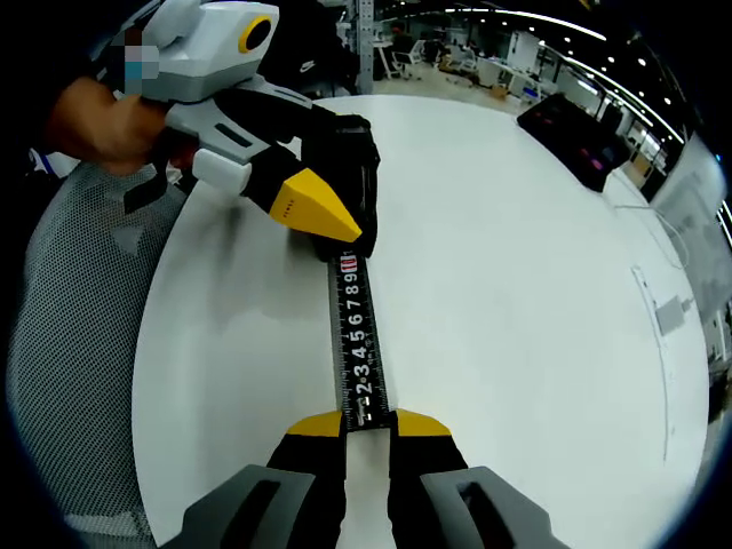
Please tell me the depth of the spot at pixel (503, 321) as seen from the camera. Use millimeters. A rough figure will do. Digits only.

152

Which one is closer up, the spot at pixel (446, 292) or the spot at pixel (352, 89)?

spot at pixel (446, 292)

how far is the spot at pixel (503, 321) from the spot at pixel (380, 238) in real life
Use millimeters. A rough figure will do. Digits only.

113

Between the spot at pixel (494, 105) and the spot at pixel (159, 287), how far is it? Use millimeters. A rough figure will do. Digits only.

3690

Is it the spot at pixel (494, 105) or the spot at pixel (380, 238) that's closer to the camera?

spot at pixel (380, 238)

